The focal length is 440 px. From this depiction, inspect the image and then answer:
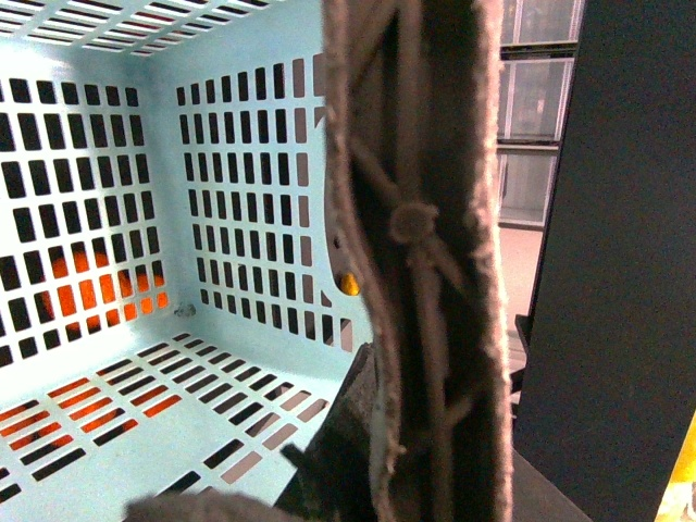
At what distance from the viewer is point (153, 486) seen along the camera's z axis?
0.221 m

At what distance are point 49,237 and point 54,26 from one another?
12.1cm

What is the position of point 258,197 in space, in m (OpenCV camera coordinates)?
(-0.059, -0.046, 0.288)

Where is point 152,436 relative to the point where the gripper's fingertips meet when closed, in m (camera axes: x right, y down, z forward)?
(-0.123, 0.081, 0.149)

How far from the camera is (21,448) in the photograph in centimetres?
24.1

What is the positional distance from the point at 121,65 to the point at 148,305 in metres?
0.168

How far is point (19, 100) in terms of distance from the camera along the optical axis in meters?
0.244

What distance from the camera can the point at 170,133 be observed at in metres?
0.307

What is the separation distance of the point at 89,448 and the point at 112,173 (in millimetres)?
173

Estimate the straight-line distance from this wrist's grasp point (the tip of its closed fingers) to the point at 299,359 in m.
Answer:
0.214

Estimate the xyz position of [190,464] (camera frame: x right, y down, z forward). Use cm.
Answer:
(-8.5, 10.8, 23.4)

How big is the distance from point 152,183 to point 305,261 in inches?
5.15

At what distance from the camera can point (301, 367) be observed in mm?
305

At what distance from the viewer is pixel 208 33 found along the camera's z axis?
10.19 inches

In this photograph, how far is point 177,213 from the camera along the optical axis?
1.075 ft

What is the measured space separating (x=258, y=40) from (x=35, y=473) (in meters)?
0.266

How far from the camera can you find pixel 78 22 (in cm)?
22.1

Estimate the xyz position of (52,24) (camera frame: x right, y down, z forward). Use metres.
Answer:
(-0.151, -0.124, 0.221)

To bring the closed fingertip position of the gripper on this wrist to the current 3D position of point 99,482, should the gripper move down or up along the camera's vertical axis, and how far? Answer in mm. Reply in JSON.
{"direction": "down", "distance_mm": 94}

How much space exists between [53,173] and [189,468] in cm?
19.4

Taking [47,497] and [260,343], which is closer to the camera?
[47,497]

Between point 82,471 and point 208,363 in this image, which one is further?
point 208,363

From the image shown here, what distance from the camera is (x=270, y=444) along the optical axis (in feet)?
0.802
